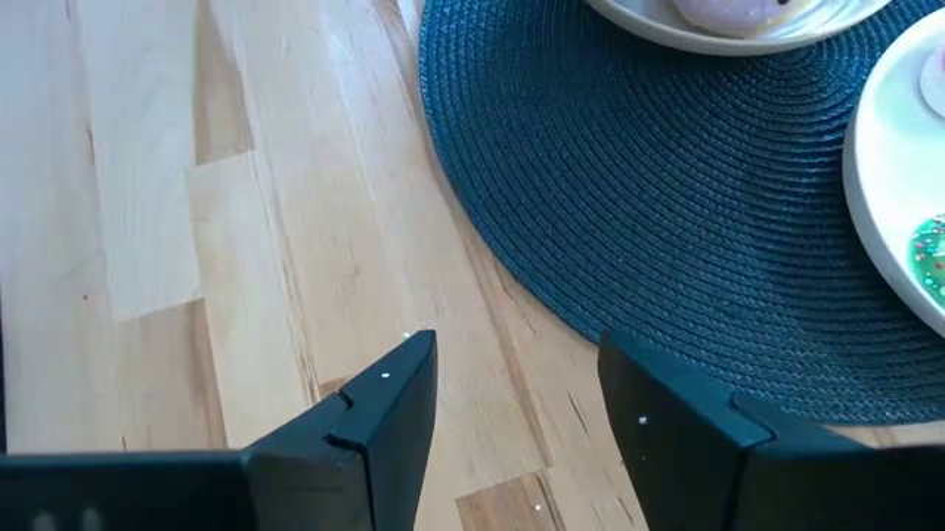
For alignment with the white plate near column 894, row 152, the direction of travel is right.
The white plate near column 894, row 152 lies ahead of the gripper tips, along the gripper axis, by 13.2 cm.
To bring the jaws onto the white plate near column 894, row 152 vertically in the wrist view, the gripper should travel 2.8 cm up.
